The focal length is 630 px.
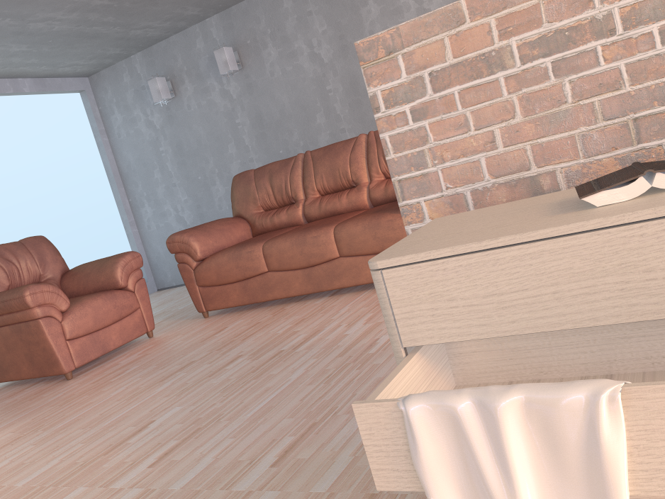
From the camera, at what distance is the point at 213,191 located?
21.1ft

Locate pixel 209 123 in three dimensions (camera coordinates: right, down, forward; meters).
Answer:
(-1.22, -1.25, 6.26)

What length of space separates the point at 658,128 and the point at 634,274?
0.49 meters

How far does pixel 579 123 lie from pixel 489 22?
29 centimetres

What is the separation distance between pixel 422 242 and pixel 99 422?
2.16m

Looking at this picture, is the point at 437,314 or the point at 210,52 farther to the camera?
the point at 210,52

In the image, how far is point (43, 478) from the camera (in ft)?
7.52

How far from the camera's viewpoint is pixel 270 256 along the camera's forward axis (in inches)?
162

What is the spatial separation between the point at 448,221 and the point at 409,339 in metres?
0.33

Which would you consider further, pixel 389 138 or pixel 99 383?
pixel 99 383

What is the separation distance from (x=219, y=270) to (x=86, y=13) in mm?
2366

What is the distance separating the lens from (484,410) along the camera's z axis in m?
0.81

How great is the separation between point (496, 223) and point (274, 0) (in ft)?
16.5

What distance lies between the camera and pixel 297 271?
4.07 m

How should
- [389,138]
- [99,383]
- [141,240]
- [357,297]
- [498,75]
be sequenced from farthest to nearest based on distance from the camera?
[141,240] > [357,297] > [99,383] > [389,138] > [498,75]

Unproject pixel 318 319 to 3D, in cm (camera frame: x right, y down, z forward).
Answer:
(-8, 39, 352)

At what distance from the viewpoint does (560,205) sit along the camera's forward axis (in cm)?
111

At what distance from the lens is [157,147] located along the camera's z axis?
6.64m

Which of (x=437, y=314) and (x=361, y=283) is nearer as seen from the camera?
(x=437, y=314)

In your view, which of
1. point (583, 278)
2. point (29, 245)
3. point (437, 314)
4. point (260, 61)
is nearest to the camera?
point (583, 278)

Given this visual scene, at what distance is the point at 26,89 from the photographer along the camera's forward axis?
20.3 feet

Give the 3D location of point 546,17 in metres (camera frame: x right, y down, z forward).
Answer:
(0.44, -0.47, 1.28)

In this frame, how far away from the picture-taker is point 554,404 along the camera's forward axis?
0.77 meters
